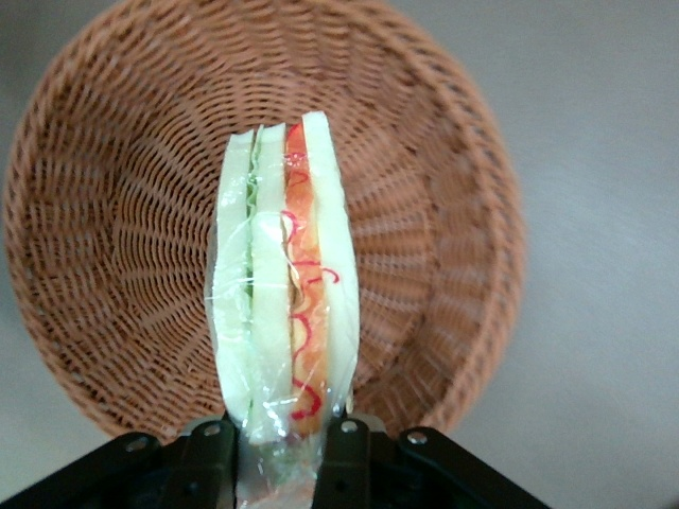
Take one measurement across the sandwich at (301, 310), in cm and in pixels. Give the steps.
Real size ≈ 4.7 cm
Opposite edges: (209, 322), (359, 304)
Apparent size = √((359 − 209)² + (322 − 304)²) = 151 px
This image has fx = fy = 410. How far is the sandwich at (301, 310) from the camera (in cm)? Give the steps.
Distance from the camera = focal length × real size ÷ apparent size = 410 × 4.7 ÷ 151 = 12.8 cm
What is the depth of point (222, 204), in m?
0.14
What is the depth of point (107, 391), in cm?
25.9
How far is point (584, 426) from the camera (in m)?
0.27
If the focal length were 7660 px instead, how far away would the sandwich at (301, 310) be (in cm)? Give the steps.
Distance from the camera = focal length × real size ÷ apparent size = 7660 × 4.7 ÷ 151 = 238.4 cm
